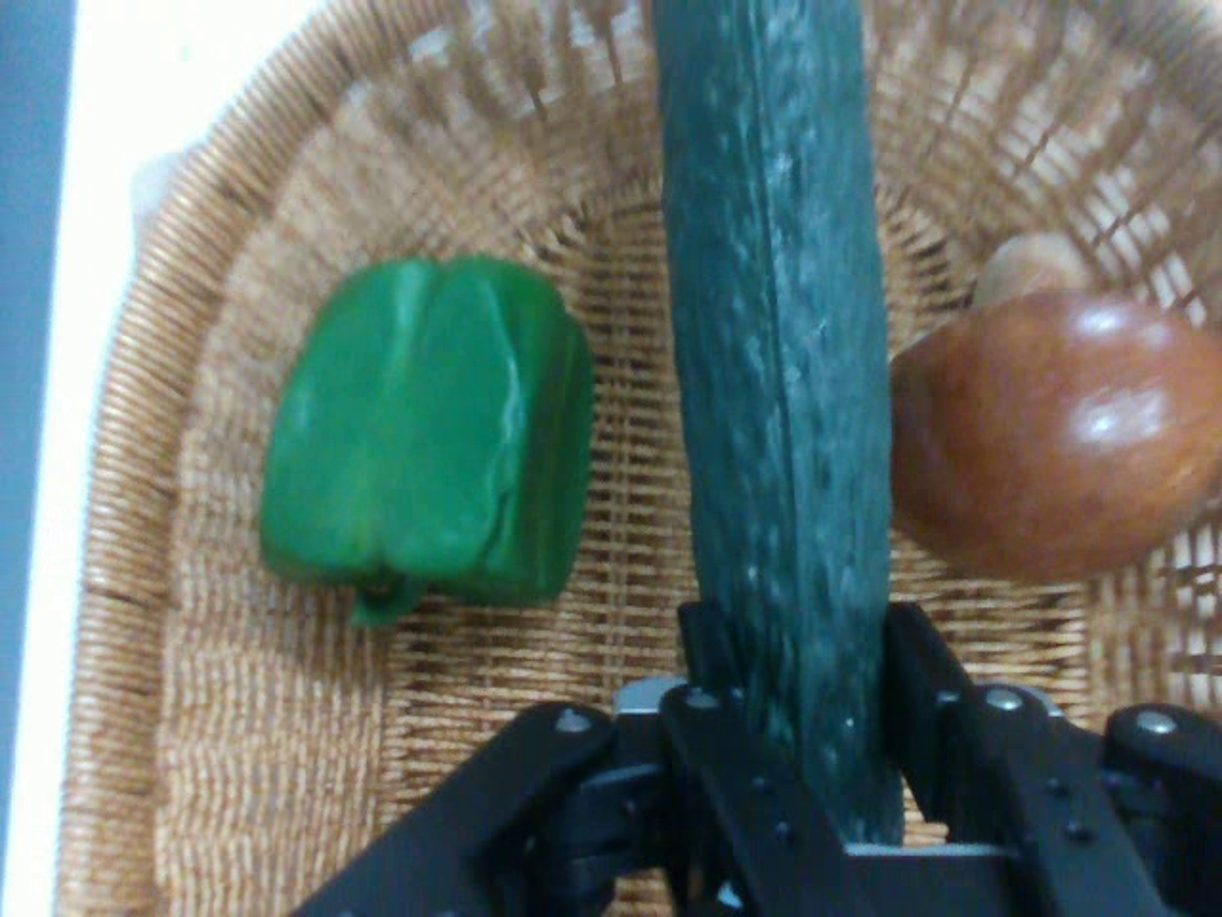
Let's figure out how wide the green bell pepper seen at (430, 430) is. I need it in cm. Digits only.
7.6
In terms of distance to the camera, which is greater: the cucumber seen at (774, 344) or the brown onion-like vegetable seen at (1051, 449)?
brown onion-like vegetable
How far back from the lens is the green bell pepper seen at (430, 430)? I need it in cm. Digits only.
26.4
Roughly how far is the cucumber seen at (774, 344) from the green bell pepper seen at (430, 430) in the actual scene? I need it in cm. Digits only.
11.9
